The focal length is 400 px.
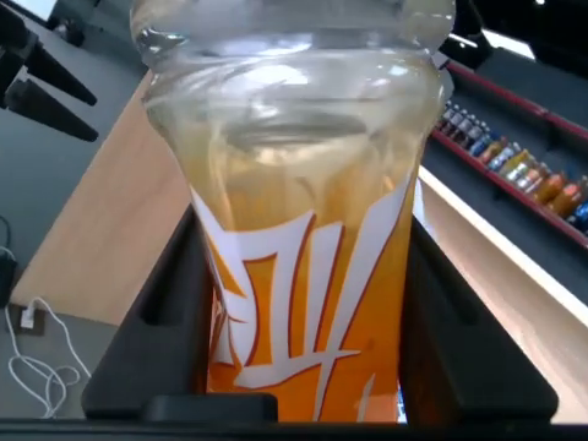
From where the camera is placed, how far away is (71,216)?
1157 millimetres

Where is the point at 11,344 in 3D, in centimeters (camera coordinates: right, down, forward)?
(-88.6, 39.1, 118.9)

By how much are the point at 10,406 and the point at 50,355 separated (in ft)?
0.677

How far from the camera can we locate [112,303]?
4.566 feet

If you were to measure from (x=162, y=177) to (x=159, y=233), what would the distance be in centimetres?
20.9

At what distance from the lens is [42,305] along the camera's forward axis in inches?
51.49

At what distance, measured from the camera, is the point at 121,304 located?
1.407 m

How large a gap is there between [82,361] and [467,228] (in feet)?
4.226

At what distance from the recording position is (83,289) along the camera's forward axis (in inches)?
52.19

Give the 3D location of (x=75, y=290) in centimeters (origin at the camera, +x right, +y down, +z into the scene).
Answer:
(-75.0, 24.2, 131.8)

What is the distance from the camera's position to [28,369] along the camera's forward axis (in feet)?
3.837

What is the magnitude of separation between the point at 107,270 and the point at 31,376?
383mm

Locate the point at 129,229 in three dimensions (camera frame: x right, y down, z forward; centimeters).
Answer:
(-52.9, 3.0, 124.9)

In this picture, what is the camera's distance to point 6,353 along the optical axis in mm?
1160

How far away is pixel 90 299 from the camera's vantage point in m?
1.355

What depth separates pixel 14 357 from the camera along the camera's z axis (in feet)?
3.813

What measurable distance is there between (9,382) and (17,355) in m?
0.092
